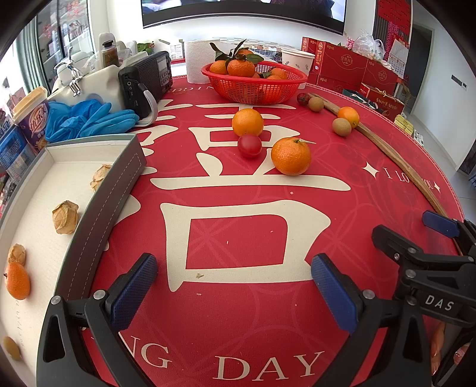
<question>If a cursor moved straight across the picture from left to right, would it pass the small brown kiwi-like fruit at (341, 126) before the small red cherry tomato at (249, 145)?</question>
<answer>no</answer>
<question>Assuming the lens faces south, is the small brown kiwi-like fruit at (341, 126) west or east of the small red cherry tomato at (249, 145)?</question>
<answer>west</answer>
